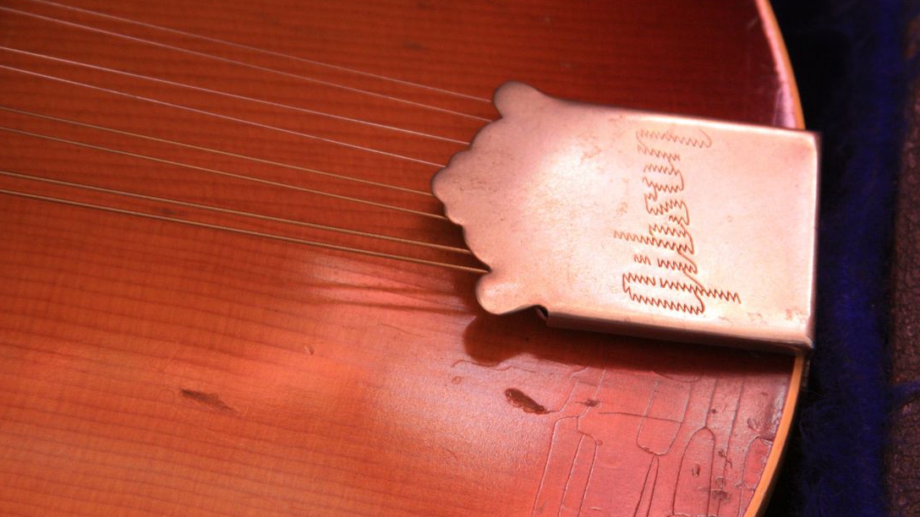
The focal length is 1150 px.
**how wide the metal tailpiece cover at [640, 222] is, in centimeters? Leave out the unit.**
5.1

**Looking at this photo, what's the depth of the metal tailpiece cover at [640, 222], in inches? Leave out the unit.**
10.5

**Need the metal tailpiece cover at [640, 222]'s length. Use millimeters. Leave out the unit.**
90

